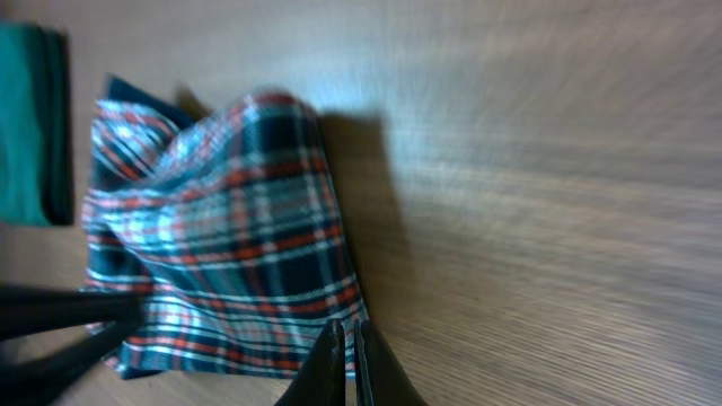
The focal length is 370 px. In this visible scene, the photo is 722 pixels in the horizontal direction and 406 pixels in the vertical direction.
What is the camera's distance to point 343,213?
23.0 cm

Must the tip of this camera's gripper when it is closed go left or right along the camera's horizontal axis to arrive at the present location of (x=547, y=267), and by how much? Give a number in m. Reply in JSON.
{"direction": "right", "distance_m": 0.087}

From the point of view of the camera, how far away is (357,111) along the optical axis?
8.72 inches

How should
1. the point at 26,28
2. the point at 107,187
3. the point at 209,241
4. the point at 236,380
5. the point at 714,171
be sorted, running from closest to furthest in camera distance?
the point at 714,171 < the point at 209,241 < the point at 107,187 < the point at 236,380 < the point at 26,28

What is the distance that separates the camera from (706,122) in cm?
13.5

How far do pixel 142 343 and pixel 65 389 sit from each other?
0.311 ft

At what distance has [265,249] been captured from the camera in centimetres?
18.9

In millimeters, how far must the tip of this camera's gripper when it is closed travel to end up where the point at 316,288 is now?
102

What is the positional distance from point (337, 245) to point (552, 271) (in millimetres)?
106

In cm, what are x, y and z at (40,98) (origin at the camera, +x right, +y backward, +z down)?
(-38.9, -44.4, -12.6)

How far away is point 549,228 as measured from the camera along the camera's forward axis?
16.6 centimetres

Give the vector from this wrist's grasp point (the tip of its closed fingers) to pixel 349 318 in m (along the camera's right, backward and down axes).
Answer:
(-0.004, -0.105, 0.029)

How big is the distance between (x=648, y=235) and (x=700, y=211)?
0.060 ft

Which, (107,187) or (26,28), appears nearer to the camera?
(107,187)

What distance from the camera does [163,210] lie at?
0.208 meters

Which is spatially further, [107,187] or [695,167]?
[107,187]

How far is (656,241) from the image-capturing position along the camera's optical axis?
14.5 cm

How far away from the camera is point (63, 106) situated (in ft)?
1.515

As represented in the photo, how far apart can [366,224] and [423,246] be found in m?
0.039

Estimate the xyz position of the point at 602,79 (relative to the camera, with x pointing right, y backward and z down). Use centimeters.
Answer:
(10.3, -15.2, -5.1)

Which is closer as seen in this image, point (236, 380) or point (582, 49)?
point (582, 49)

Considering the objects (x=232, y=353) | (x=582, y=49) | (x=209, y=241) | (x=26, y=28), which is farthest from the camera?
(x=26, y=28)

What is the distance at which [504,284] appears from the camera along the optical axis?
178mm

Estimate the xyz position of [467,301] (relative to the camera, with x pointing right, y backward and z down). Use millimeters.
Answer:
(57, -188, 51)

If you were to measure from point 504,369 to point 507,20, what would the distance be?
16.8cm

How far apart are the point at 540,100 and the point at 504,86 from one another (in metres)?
0.018

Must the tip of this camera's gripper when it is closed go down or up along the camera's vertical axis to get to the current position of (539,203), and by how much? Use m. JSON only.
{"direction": "up", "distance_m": 0.034}
